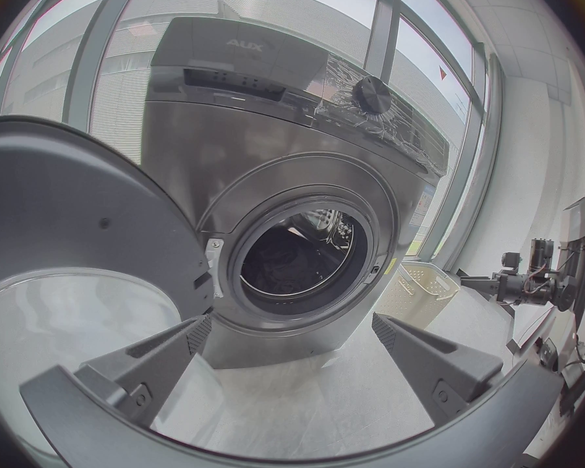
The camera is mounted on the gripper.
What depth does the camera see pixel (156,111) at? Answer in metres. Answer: 0.135 metres
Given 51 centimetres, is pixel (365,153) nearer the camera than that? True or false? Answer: true
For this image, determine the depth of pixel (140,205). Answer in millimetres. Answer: 99 millimetres
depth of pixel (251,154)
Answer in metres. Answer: 0.198 metres
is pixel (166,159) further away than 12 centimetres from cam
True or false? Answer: true
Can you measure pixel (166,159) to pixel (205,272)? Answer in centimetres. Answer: 15.9 centimetres
